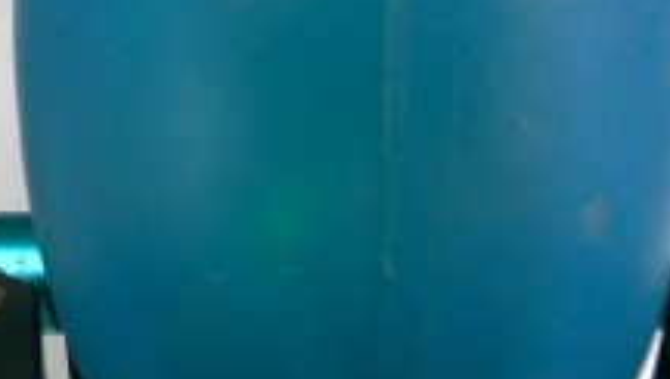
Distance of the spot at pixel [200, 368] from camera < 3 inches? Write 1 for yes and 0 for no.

1

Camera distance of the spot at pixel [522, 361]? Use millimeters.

65 millimeters

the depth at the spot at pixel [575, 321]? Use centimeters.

6.5 centimeters

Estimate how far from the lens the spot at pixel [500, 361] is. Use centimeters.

6.4 centimeters

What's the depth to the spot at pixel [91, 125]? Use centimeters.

5.8 centimeters

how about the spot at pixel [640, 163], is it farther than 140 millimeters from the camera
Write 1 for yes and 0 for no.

0

